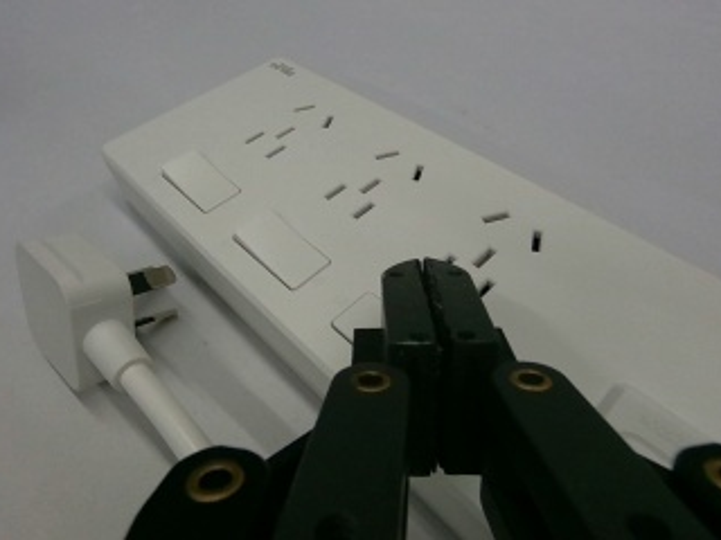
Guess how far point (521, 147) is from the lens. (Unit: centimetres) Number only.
19.4

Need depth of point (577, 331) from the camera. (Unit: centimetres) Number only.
11.1

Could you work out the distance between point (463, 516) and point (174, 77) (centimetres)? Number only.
25.3

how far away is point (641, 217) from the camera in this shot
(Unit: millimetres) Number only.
164

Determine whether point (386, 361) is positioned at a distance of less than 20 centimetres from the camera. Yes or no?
Yes.

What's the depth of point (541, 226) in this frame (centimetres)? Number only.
13.3

